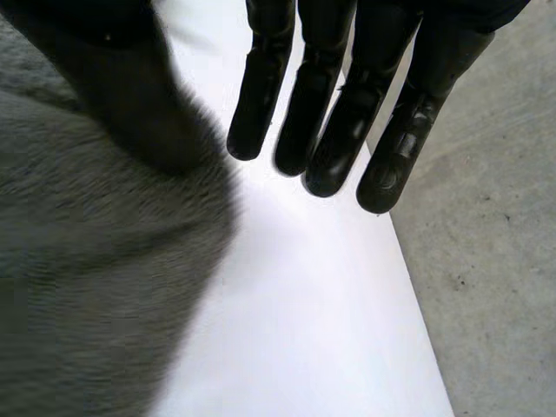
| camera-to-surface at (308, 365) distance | 341 millimetres. |
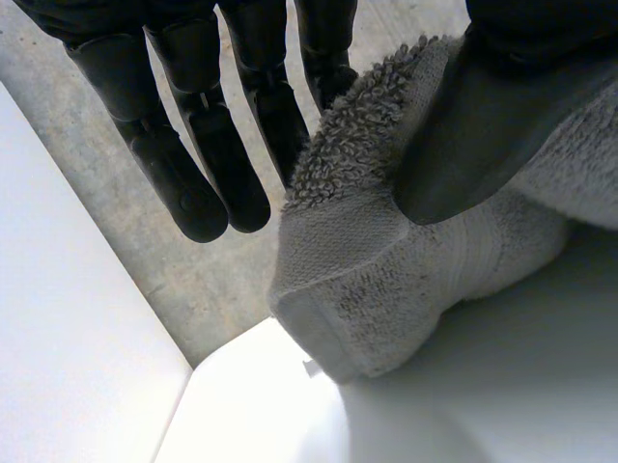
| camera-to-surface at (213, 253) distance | 607 millimetres. |
